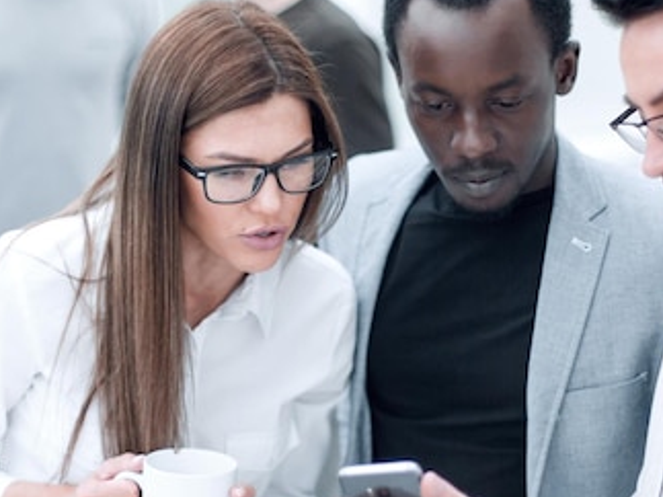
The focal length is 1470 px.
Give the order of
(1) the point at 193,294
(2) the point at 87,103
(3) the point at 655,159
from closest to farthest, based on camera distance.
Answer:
(3) the point at 655,159 < (1) the point at 193,294 < (2) the point at 87,103

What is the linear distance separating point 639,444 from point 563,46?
48cm

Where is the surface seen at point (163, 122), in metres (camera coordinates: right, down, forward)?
(-0.17, -0.13, 1.51)

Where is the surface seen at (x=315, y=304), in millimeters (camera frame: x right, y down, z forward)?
(-19, 64, 1663)

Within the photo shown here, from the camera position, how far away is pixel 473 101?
1.65m

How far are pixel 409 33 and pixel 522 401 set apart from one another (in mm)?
441

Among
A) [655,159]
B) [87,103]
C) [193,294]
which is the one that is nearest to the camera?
[655,159]

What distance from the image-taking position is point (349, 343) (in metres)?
1.69

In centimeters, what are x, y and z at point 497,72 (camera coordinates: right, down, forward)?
(19, -20, 164)

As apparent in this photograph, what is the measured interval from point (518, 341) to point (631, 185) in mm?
241

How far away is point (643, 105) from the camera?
4.38ft

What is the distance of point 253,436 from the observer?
5.30 feet

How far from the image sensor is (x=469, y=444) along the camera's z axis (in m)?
1.67

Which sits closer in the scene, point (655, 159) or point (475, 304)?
point (655, 159)

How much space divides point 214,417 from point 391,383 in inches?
8.9

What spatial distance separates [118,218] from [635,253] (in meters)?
0.59

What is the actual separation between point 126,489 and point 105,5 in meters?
2.21

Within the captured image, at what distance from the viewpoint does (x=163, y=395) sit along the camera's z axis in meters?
1.52

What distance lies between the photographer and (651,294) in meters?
1.65

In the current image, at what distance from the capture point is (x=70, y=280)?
1535mm

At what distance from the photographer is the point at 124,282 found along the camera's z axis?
1517 millimetres

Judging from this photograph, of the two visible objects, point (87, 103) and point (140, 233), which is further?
point (87, 103)
